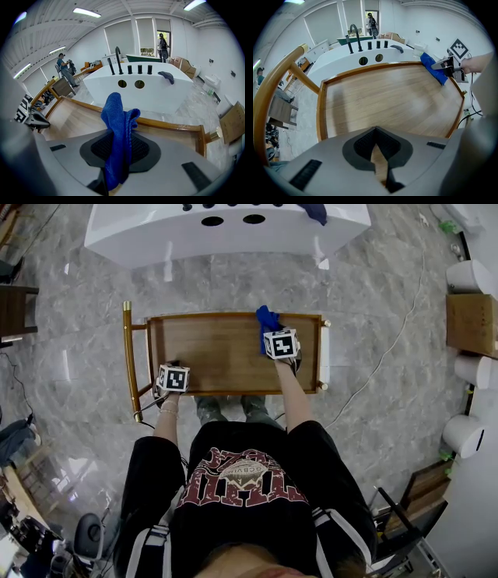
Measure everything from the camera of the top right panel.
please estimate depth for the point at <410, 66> approx. 19.2 cm
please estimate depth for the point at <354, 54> approx. 49.0 cm
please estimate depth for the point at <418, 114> approx. 12.1 cm
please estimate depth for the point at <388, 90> approx. 14.3 cm
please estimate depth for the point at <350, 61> approx. 53.2 cm
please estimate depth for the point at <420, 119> approx. 12.1 cm
